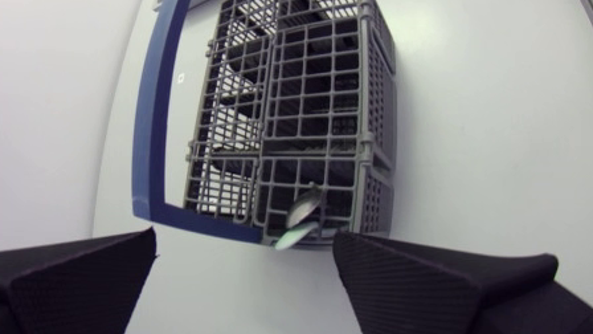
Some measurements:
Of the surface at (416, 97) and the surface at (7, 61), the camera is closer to the surface at (416, 97).
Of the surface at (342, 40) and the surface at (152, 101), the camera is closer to the surface at (152, 101).
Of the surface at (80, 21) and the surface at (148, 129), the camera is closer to the surface at (148, 129).
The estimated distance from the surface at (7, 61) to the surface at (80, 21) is 21.4 centimeters.
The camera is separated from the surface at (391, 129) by 25.0 centimeters.
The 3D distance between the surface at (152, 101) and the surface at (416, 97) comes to 24.6 centimeters.
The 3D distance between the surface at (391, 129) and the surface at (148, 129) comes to 19.6 centimeters.
